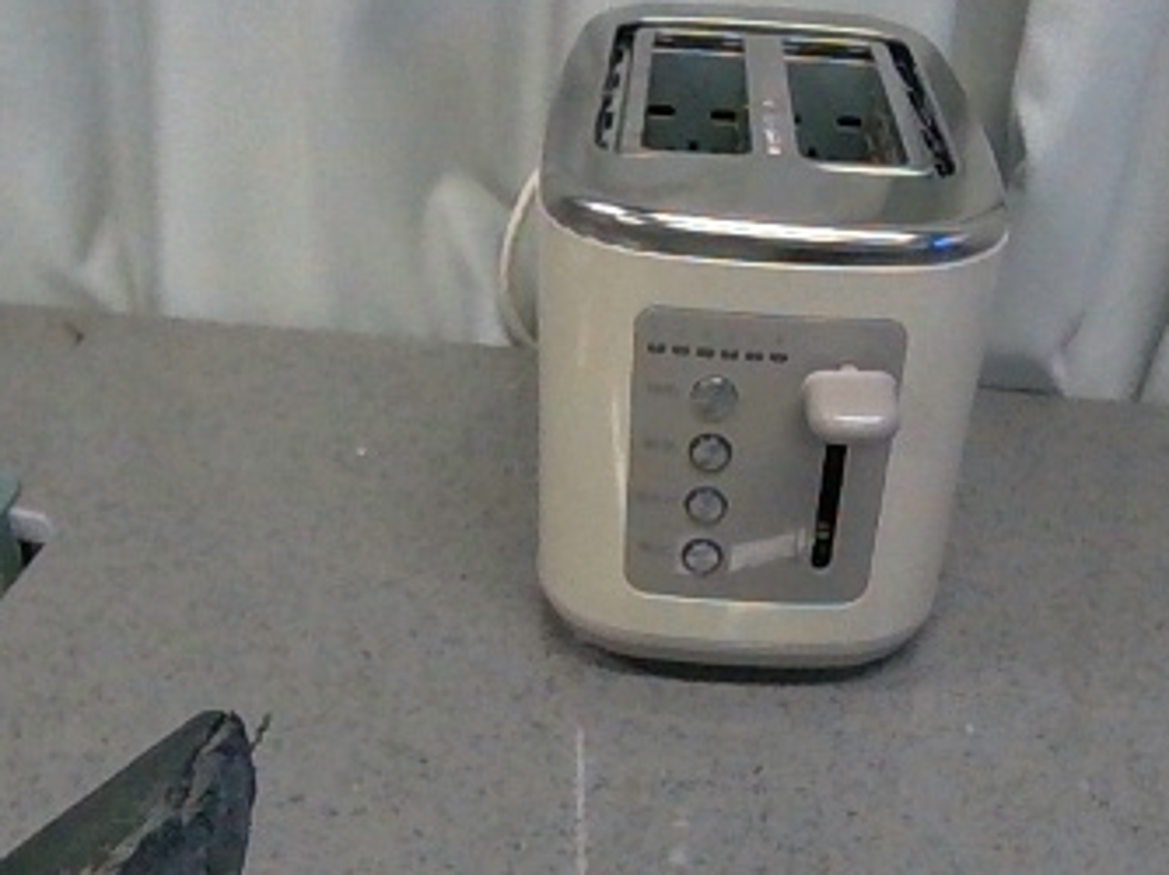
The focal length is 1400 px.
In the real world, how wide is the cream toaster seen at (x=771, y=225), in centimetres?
14.2 centimetres.

